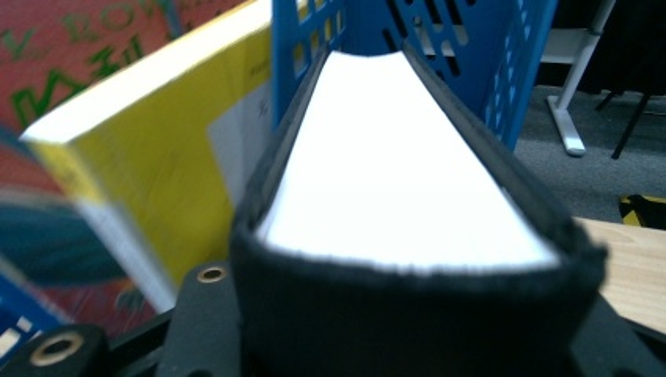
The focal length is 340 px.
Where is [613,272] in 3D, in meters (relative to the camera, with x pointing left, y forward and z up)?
(-0.249, 0.300, -0.075)

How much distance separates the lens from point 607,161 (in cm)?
143.2

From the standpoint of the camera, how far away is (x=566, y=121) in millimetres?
1594

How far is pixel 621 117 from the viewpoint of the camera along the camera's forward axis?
1673 mm

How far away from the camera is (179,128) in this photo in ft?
0.34

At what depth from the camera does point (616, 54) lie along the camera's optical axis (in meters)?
1.64

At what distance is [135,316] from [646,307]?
0.37 m

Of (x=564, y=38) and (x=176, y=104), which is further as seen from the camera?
(x=564, y=38)

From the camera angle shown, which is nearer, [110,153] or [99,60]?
[110,153]

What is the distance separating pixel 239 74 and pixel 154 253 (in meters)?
0.07

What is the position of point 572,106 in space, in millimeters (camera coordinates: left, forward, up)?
(-1252, 1766, 429)

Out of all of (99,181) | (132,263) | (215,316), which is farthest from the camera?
(132,263)

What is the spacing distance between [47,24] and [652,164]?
191.8cm

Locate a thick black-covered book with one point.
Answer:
[401,189]

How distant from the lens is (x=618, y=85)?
5.607 ft

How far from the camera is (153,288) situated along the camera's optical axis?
11.5 centimetres

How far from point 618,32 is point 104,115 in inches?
84.95

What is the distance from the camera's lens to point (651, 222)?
1127 millimetres
